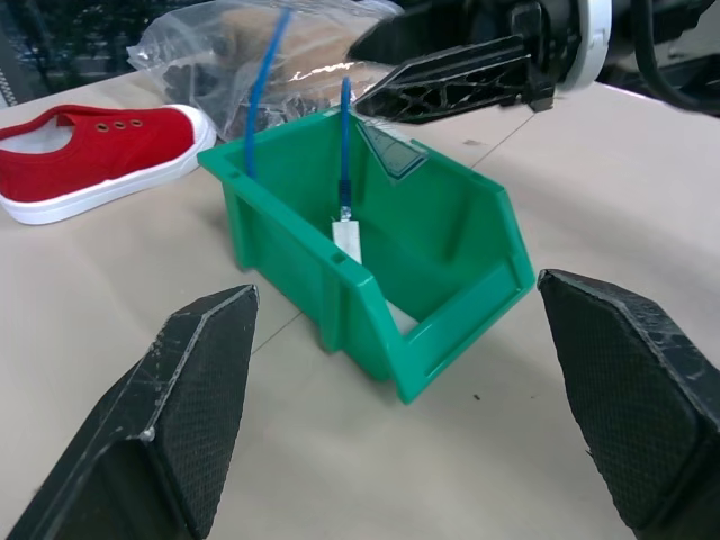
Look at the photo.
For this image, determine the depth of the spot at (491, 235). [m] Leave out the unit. 0.272
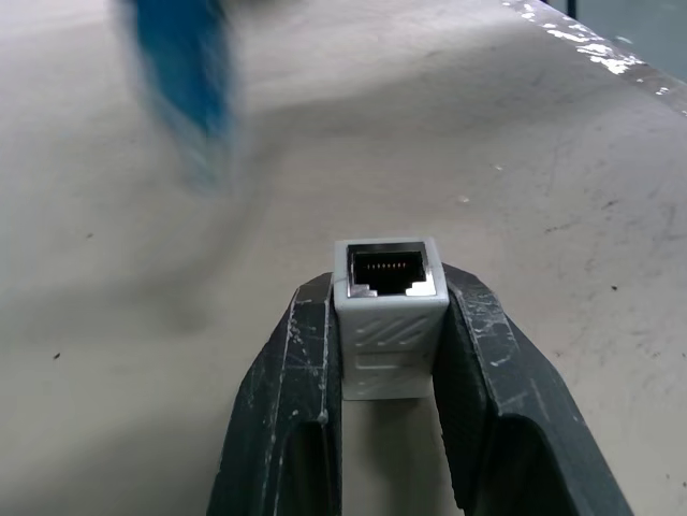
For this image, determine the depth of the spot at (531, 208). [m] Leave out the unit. 0.132
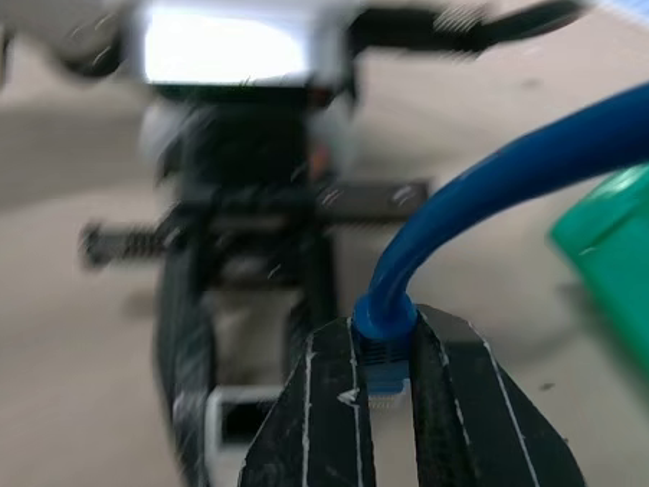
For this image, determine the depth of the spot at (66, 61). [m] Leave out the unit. 0.208
